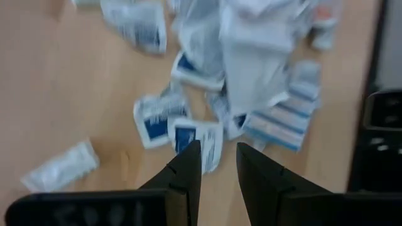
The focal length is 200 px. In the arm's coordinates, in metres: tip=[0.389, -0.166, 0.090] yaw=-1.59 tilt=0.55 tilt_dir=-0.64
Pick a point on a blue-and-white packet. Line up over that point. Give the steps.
Blue-and-white packet: pixel (212, 139)
Going straight down, the gripper lands at: (185, 144)
Offset right in the picture ≈ 0.022 m
Offset up in the picture ≈ 0.003 m
Picture right, in the arm's axes = (cos(yaw), sin(yaw)) = (cos(-1.59), sin(-1.59)) = (-0.019, -1.000)
Picture up, in the arm's axes = (-sin(yaw), cos(yaw)) = (1.000, -0.019)
Move = offset right × picture right + offset up × picture up = 0.022 × (-0.019, -1.000) + 0.003 × (1.000, -0.019) = (0.003, -0.022) m
Target = tip + move = (0.389, -0.166) + (0.003, -0.022) = (0.392, -0.188) m
Length of the move = √(0.003² + (-0.022)²) = 0.022 m
Lined up to begin with (within 0.02 m)? 0.022 ≥ 0.02, so no
